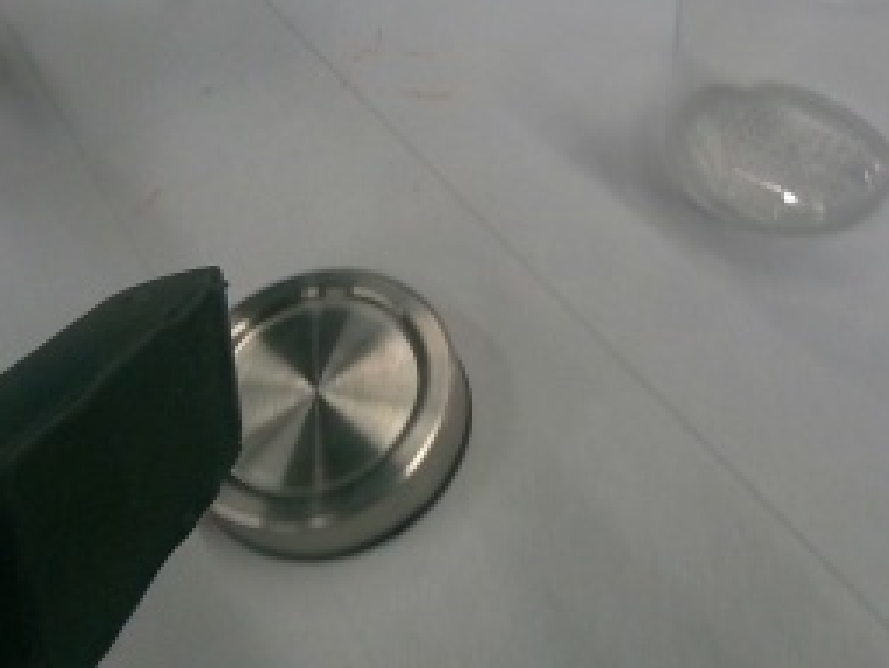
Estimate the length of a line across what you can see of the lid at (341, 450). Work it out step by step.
Real span ≈ 7.4 cm
Edge pixels: (330, 558), (360, 270)
Span in pixels = √((360 - 330)² + (558 - 270)²) = 290 px
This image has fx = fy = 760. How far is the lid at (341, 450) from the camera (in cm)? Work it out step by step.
Depth = focal length × real span / span in pixels = 760 × 7.4 / 290 = 19.4 cm
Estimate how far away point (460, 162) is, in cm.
25.8
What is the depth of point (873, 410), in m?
0.192
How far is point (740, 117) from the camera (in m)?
0.215
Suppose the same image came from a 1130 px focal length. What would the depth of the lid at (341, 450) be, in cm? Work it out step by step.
Depth = focal length × real span / span in pixels = 1130 × 7.4 / 290 = 28.8 cm
